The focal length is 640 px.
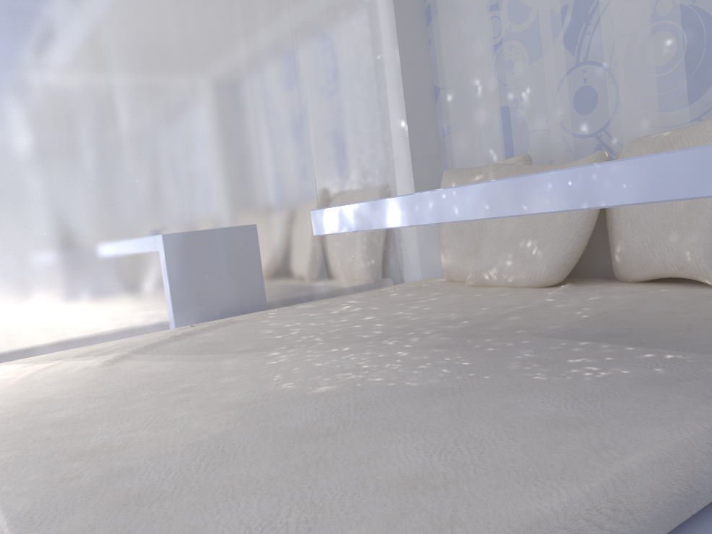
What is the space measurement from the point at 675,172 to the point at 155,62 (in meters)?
2.12

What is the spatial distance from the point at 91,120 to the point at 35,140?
0.21 metres

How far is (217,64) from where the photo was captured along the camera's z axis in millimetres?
2622

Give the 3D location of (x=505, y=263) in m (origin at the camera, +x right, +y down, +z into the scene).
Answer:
(0.55, -0.01, 2.35)

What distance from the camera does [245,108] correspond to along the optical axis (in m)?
2.69

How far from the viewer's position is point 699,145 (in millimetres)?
1874

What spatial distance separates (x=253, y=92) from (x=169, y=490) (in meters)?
2.18

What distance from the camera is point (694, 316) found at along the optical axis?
1.44 meters

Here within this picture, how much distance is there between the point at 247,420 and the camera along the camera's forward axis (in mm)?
1031

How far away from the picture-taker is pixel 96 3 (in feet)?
7.73

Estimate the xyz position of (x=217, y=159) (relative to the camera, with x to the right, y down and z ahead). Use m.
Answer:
(-0.56, -0.44, 2.62)

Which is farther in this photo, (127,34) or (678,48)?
(127,34)

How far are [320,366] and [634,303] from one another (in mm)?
865

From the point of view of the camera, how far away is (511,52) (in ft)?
9.13

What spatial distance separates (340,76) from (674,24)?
4.58 feet

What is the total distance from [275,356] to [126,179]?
4.02 ft

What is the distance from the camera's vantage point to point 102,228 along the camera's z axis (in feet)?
7.77

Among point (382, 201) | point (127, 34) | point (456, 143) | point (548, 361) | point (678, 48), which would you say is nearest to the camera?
point (548, 361)

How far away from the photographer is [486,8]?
2860 mm

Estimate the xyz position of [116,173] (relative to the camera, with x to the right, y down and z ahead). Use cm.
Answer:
(-90, -35, 241)

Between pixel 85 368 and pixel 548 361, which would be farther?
pixel 85 368

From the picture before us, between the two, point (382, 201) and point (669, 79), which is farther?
point (669, 79)

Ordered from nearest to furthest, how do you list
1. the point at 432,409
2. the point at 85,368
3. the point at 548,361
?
the point at 432,409, the point at 548,361, the point at 85,368
